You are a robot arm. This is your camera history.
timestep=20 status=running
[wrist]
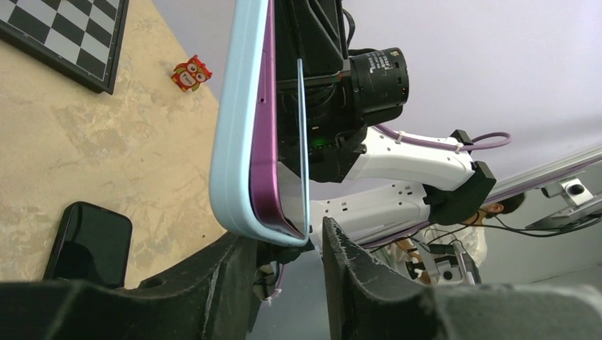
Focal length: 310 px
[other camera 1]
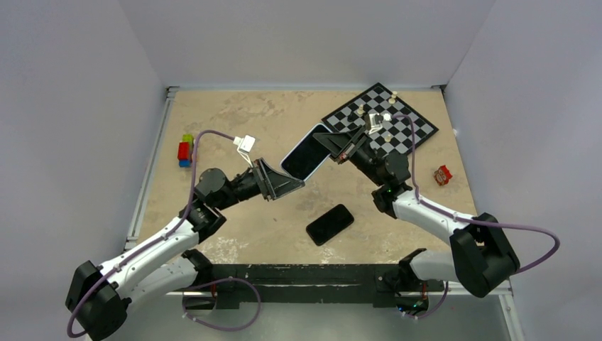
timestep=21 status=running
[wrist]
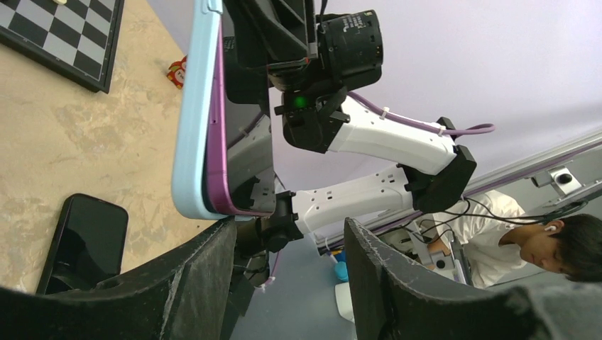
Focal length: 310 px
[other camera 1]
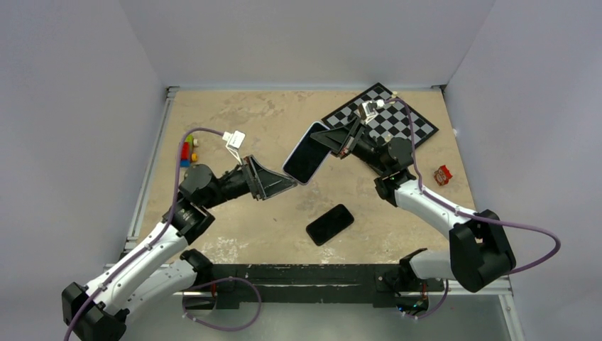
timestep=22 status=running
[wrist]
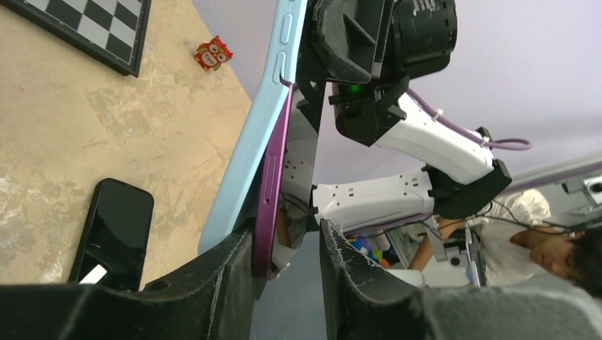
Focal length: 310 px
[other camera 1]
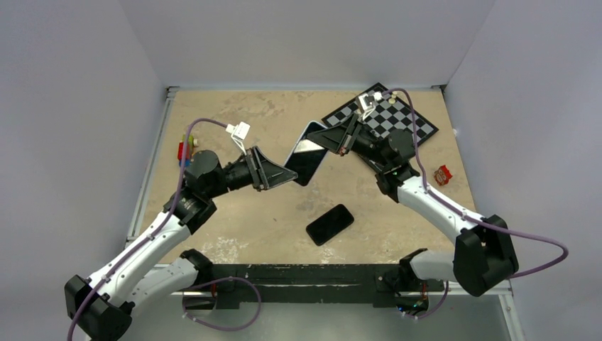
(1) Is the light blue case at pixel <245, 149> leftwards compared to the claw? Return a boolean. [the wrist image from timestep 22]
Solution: true
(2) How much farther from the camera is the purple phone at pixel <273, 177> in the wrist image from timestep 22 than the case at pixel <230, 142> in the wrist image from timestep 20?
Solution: 0.038 m
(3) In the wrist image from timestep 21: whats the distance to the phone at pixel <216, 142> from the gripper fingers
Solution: about 0.055 m
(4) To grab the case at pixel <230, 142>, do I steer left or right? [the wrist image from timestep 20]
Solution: left
